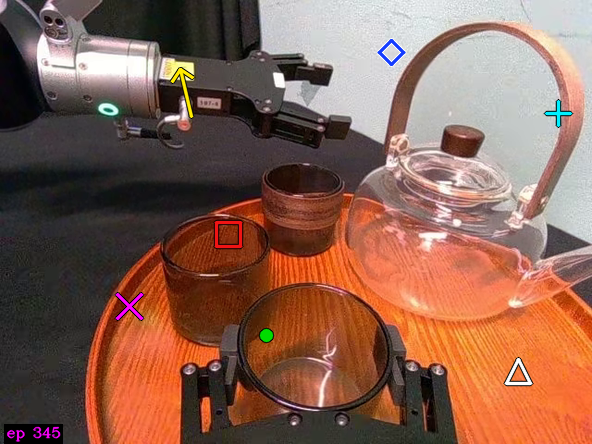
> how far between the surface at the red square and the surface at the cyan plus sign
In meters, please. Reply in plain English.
Just about 0.375 m.
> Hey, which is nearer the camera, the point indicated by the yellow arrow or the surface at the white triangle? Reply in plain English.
the surface at the white triangle
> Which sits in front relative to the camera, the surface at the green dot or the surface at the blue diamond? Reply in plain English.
The surface at the green dot is the nearer one.
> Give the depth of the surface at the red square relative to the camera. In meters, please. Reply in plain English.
It's roughly 0.262 m from the lens.
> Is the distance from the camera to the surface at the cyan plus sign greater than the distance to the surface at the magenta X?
Yep.
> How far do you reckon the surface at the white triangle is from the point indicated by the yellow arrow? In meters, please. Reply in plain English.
Best guess: 0.323 m.
